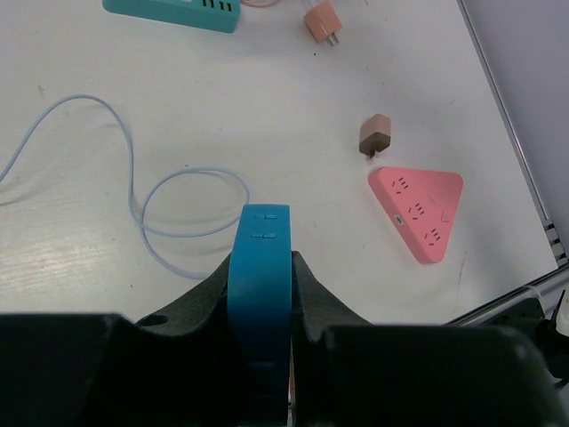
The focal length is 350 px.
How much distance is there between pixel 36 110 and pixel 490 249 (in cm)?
64.5

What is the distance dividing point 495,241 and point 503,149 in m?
0.185

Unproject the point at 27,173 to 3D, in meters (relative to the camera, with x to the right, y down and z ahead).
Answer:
(-0.248, -0.041, 0.334)

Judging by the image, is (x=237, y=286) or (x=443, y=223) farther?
(x=443, y=223)

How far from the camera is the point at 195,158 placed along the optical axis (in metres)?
0.403

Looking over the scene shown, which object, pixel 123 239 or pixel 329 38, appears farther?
pixel 329 38

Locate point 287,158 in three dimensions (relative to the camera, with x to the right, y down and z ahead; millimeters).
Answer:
(6, -74, 451)

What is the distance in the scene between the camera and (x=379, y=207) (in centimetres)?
49.0

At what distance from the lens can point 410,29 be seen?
609 mm

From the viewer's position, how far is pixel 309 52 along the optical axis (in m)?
0.505

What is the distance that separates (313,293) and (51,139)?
364 millimetres

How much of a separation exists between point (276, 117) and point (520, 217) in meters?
0.474

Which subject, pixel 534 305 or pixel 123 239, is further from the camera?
pixel 534 305

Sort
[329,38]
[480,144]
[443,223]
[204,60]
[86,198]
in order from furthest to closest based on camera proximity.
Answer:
[480,144]
[329,38]
[443,223]
[204,60]
[86,198]

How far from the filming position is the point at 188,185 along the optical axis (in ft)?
1.289

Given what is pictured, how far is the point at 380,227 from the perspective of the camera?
484 millimetres

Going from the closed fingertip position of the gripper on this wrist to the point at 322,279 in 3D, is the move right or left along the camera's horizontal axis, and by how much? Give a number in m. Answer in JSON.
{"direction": "right", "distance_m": 0.054}

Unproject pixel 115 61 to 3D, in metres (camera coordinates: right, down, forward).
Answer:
(-0.191, -0.175, 0.391)

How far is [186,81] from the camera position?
42.0 centimetres

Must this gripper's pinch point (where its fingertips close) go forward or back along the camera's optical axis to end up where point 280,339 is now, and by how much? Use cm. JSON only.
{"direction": "back", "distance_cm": 5.9}

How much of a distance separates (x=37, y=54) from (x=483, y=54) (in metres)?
0.752

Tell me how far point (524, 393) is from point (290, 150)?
0.436 m

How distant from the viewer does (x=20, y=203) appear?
326 millimetres

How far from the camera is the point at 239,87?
44.7 centimetres

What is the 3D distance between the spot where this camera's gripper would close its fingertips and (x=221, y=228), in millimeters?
255

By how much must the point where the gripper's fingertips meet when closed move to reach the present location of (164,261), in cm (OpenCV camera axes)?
(-11.9, 3.0, 21.6)

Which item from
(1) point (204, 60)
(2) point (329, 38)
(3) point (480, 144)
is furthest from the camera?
(3) point (480, 144)
